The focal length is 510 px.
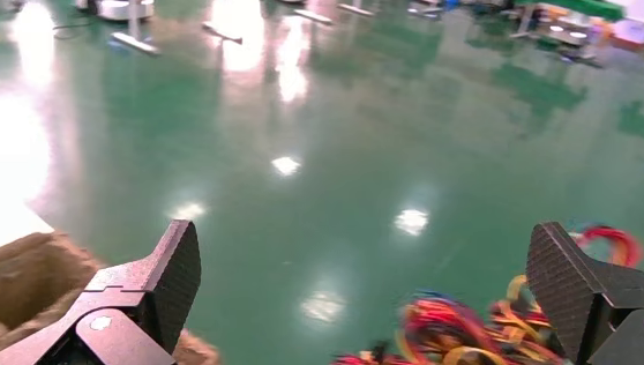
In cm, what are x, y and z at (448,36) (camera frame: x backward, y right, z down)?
(-506.7, 126.4, -145.5)

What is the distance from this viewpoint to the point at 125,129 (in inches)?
109.16

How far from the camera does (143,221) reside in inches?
84.17

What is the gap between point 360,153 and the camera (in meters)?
2.83

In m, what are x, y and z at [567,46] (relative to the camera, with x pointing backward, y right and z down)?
(-5.262, 2.566, -1.417)

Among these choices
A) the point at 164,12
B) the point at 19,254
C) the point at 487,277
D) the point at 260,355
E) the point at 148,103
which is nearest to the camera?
the point at 19,254

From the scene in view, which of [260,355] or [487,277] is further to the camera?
[487,277]

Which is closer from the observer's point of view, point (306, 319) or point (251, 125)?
point (306, 319)

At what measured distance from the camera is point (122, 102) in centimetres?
303.5

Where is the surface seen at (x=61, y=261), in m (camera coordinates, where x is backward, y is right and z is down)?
(-0.545, -0.282, 0.086)

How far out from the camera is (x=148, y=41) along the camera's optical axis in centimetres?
396.3

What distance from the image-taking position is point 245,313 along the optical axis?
177.4cm

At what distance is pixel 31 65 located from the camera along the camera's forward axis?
335.5 cm

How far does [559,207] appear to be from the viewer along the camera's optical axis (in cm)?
261.2

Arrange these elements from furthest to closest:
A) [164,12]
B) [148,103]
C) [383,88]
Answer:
1. [164,12]
2. [383,88]
3. [148,103]

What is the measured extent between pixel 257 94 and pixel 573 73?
296.7 centimetres

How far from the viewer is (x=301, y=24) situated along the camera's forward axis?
4.79 meters

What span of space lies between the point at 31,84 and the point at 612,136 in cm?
380.9

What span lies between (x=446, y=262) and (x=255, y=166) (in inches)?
42.32

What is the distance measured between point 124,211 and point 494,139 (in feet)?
7.32

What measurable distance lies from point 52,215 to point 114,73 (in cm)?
156.2

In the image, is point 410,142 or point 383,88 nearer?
point 410,142

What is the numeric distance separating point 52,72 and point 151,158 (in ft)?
4.28
